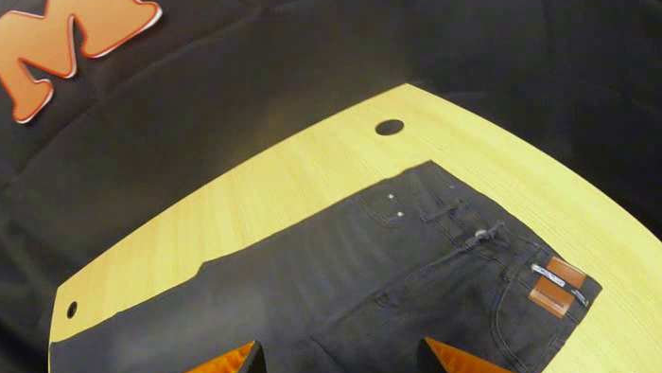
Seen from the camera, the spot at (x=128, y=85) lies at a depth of 395 mm.
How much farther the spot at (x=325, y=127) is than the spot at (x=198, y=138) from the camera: 85 mm.
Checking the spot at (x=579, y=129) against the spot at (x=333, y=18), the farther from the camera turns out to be the spot at (x=579, y=129).
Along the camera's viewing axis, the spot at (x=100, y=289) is 489 mm out.
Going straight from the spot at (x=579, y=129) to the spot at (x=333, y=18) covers 728 mm.
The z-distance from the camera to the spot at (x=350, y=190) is 446 mm.
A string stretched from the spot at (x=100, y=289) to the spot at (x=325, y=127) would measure 634 mm.
